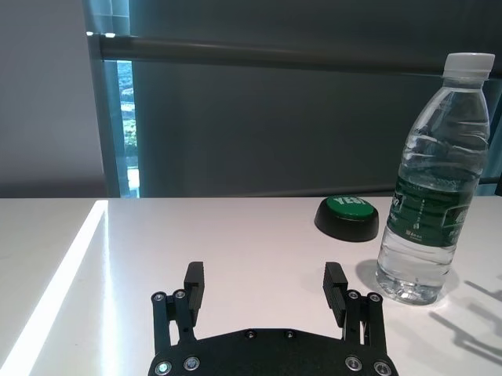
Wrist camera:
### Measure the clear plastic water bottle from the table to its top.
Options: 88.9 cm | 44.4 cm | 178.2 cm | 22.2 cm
22.2 cm

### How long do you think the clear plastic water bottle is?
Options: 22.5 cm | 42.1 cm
22.5 cm

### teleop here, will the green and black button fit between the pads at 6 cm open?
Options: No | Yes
No

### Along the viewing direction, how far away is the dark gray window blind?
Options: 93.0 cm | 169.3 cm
93.0 cm

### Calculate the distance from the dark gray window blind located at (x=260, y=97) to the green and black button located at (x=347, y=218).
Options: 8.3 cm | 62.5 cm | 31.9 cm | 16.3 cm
62.5 cm

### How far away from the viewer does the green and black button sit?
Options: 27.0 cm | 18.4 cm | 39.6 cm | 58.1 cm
39.6 cm

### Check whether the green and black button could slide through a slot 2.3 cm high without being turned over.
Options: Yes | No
No

